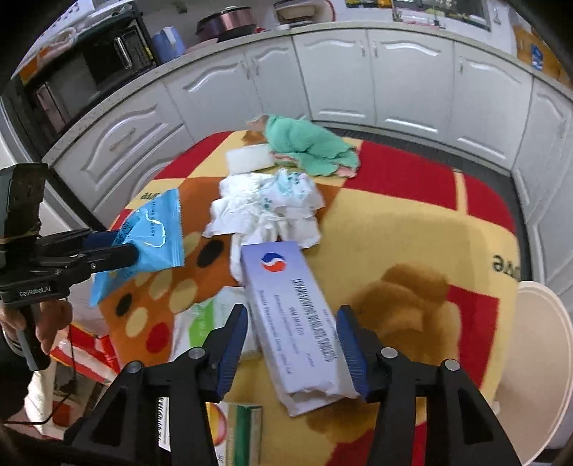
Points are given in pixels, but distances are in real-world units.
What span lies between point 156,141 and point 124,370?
0.790 meters

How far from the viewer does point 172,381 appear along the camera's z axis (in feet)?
0.202

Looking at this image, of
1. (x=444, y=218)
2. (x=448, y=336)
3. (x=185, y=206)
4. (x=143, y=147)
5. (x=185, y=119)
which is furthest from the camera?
(x=185, y=119)

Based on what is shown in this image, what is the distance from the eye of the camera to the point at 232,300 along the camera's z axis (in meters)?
0.157

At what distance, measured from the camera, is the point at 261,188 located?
20.3 centimetres

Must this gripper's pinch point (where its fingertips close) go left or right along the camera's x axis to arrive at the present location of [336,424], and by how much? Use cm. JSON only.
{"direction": "right", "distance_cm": 3.0}

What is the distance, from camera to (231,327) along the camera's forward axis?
103 mm

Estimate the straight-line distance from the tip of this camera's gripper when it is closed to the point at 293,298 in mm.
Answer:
11

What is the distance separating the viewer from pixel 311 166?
0.236 metres

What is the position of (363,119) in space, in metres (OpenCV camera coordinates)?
(0.466, -0.843, 1.139)

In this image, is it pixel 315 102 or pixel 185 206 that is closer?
pixel 185 206

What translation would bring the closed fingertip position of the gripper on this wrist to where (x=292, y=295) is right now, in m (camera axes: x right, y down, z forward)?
(0.001, -0.012, 0.003)

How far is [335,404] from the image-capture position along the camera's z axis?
117 millimetres

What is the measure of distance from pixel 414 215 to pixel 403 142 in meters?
1.246

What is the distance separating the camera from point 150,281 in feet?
0.702

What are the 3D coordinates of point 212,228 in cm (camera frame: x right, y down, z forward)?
(-7.4, -2.6, 20.7)

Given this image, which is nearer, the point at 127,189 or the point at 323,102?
the point at 127,189

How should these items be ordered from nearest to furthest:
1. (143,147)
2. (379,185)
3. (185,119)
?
1. (379,185)
2. (143,147)
3. (185,119)

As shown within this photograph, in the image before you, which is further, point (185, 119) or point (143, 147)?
point (185, 119)

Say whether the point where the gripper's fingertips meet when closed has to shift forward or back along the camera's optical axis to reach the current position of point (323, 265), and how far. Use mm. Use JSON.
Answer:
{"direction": "forward", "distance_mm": 48}

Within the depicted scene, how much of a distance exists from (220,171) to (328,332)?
0.279 meters

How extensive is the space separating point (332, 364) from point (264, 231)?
0.120 meters

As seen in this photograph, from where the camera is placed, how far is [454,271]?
0.143 meters

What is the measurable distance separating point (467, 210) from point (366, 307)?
0.151 meters

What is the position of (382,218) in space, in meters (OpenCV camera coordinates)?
(0.085, -0.033, 0.187)

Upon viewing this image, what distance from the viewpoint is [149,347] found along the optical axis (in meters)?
0.166

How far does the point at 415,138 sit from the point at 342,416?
1416 millimetres
